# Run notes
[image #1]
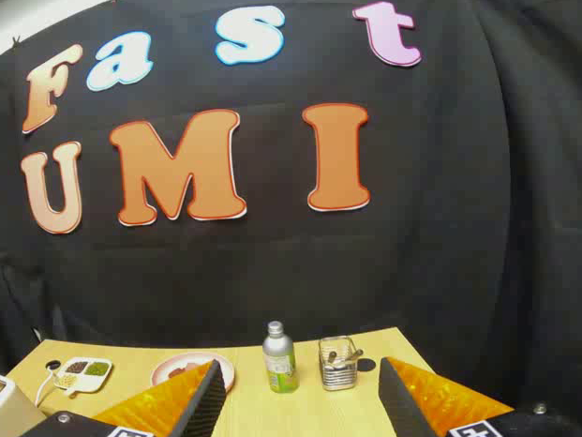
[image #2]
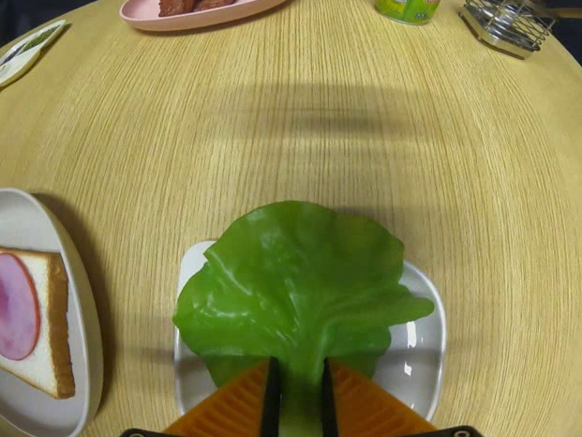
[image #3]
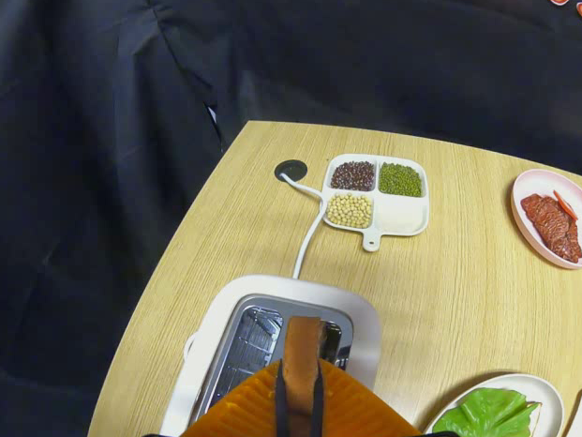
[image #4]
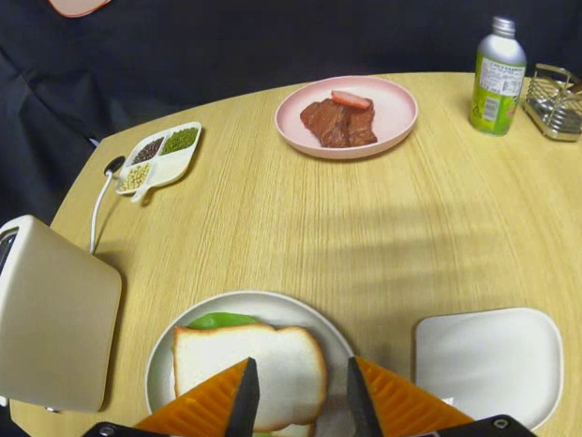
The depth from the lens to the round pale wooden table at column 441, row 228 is 298 millimeters.
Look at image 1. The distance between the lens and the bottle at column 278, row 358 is 559 millimeters.
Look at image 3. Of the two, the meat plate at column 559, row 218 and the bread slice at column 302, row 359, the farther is the meat plate.
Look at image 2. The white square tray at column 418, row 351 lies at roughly 144 millimeters from the camera.
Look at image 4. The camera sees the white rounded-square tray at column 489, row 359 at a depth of 198 millimeters.
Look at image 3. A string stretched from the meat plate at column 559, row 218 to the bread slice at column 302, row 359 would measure 500 millimeters.
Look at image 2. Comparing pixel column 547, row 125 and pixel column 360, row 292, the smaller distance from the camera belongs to pixel column 360, row 292.
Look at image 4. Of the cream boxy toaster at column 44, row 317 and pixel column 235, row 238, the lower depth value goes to the cream boxy toaster at column 44, row 317.
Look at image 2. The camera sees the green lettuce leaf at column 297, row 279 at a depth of 141 millimeters.
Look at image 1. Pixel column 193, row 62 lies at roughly 761 millimeters from the camera.
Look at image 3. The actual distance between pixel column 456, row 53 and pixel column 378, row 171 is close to 347 millimeters.
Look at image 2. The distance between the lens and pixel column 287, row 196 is 182 millimeters.
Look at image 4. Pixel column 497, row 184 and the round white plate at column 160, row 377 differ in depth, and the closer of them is the round white plate at column 160, row 377.
